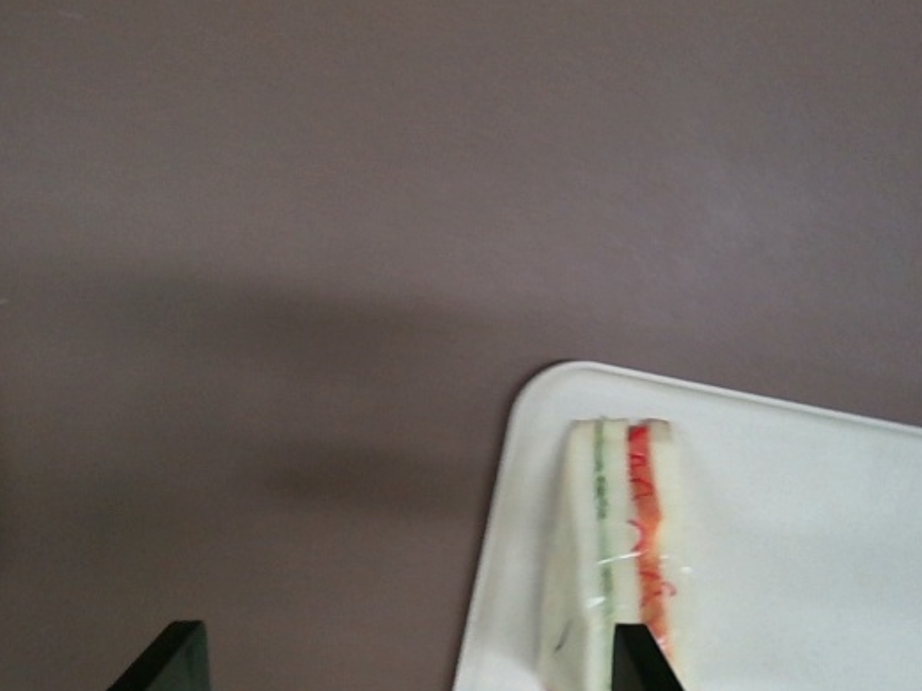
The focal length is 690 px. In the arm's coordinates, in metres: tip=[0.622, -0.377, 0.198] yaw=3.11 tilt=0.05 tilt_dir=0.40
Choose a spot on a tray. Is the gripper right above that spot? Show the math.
Tray: pixel (836, 583)
Where the gripper would land: (457, 447)
Error right in the image ≈ 0.195 m
Error up in the image ≈ -0.075 m
Image right, in the arm's axes = (cos(yaw), sin(yaw)) = (cos(3.11), sin(3.11)) = (-1.000, 0.032)
Image up, in the arm's axes = (-sin(yaw), cos(yaw)) = (-0.032, -1.000)
Move = error right · image right + error up · image up = 0.195 · (-1.000, 0.032) + (-0.075) · (-0.032, -1.000) = (-0.193, 0.081) m
Goal = tip + move = (0.622, -0.377) + (-0.193, 0.081) = (0.429, -0.296) m
Length of the move = √((-0.193)² + 0.081²) = 0.209 m
Lined up (within 0.02 m)? 0.209 ≥ 0.02, so no
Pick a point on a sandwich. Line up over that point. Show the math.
Sandwich: pixel (621, 564)
Where the gripper would land: (457, 447)
Error right in the image ≈ 0.073 m
Error up in the image ≈ -0.039 m
Image right, in the arm's axes = (cos(yaw), sin(yaw)) = (cos(3.11), sin(3.11)) = (-1.000, 0.032)
Image up, in the arm's axes = (-sin(yaw), cos(yaw)) = (-0.032, -1.000)
Move = error right · image right + error up · image up = 0.073 · (-1.000, 0.032) + (-0.039) · (-0.032, -1.000) = (-0.072, 0.041) m
Goal = tip + move = (0.622, -0.377) + (-0.072, 0.041) = (0.550, -0.336) m
Length of the move = √((-0.072)² + 0.041²) = 0.083 m
Lined up to begin with (within 0.02 m)? 0.083 ≥ 0.02, so no
